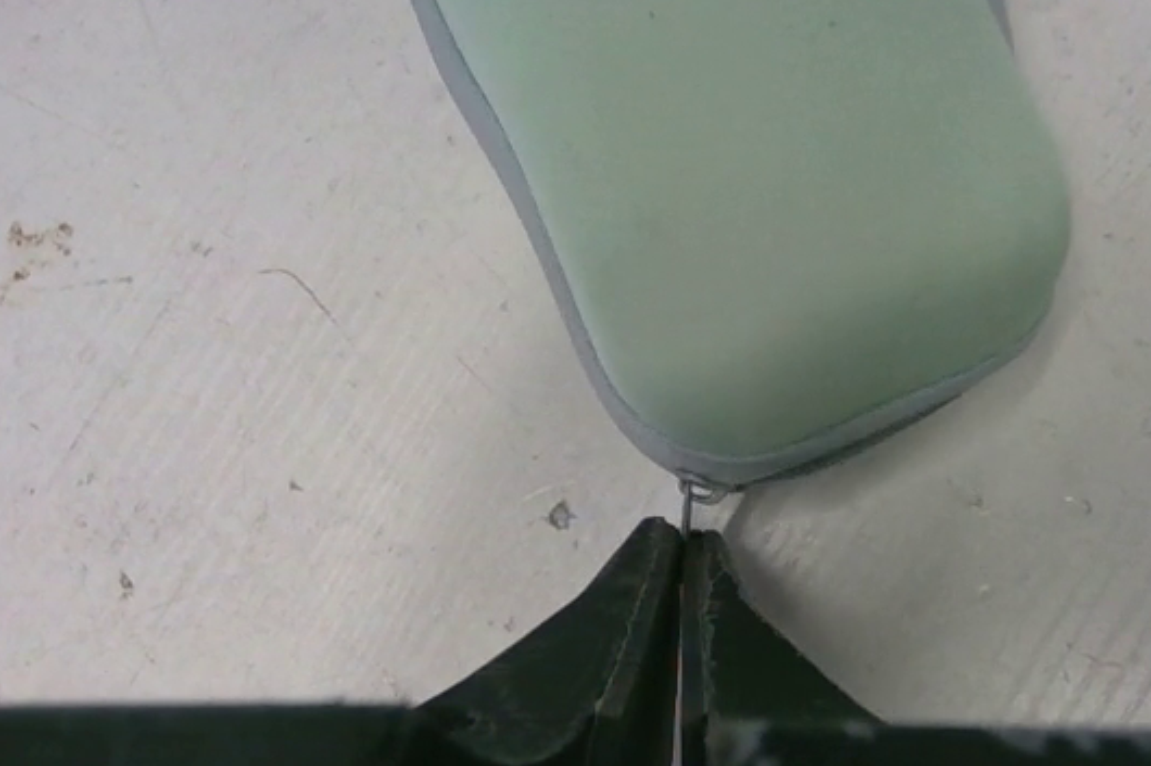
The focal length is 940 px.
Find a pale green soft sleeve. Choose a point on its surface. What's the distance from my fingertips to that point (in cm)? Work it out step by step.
Where the fingertips would meet: at (681, 546), depth ~ 14.9 cm
Pale green soft sleeve: at (741, 68), depth ~ 11.7 cm
Forward = object depth - fingertip depth = 11.7 - 14.9 = -3.2 cm
Right of the fingertips ~ 0.9 cm
Down from the fingertips ~ -6.3 cm
Distance = sqrt(forward**2 + right**2 + down**2) = sqrt((-3.2)**2 + 0.9**2 + (-6.3)**2) = 7.1 cm
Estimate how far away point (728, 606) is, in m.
0.10
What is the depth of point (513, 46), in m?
0.12
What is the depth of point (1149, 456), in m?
0.15
